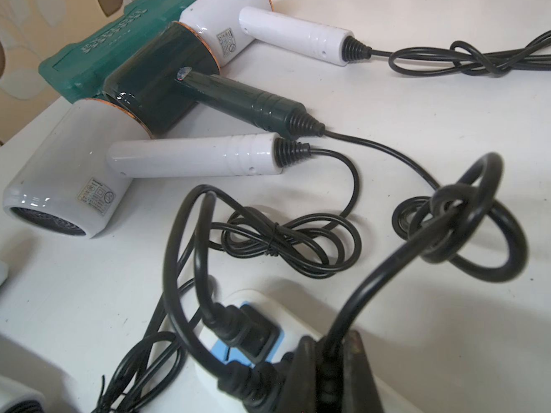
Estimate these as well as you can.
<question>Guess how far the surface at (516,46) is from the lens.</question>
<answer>8.4 inches</answer>
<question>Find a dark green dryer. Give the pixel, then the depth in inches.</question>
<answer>(159,81), 12.7 inches</answer>
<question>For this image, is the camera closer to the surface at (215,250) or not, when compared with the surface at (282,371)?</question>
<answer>no</answer>
